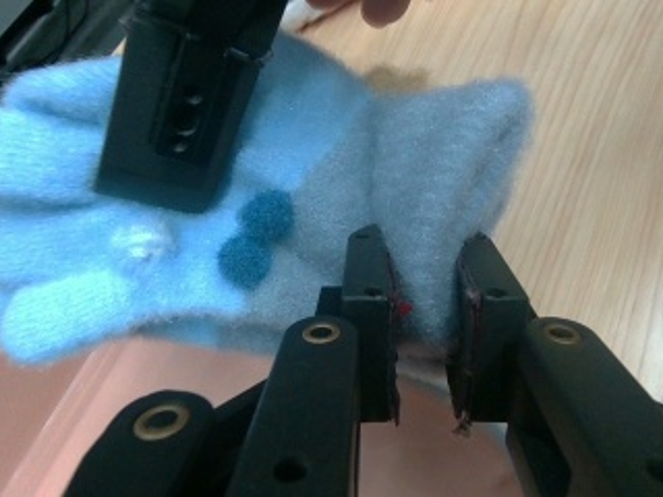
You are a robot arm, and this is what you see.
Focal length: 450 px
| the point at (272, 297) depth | 105 mm |
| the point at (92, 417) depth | 269 mm |
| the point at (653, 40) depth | 236 mm |
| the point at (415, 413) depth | 202 mm |
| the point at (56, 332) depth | 106 mm |
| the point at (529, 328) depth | 71 mm |
